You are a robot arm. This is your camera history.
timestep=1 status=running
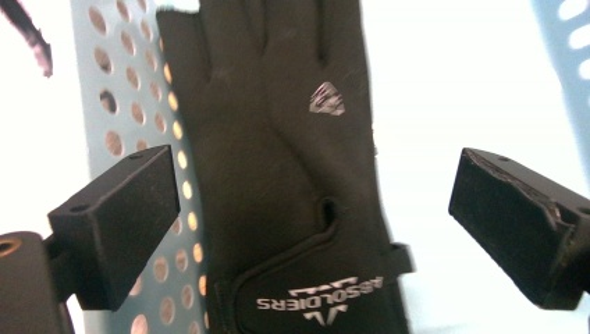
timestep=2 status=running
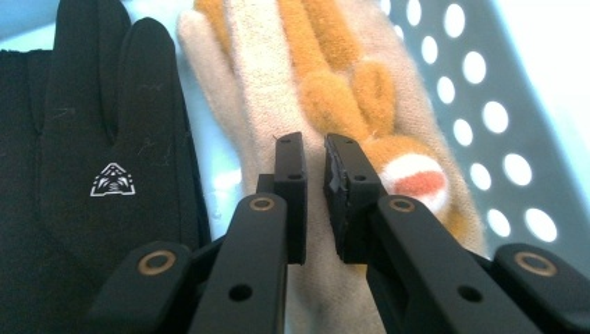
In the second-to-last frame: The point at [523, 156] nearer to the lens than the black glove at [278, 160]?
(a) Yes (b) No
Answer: b
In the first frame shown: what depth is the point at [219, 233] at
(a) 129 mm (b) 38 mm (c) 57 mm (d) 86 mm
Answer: a
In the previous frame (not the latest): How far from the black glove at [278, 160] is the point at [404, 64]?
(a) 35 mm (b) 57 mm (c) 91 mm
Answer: c
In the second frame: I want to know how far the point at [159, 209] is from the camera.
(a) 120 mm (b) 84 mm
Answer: a
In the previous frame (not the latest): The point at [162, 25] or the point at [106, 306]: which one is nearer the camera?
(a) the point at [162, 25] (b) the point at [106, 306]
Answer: b
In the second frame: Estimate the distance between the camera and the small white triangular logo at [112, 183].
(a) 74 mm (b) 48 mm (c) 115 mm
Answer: c
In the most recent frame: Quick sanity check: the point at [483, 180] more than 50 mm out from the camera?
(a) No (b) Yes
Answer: b
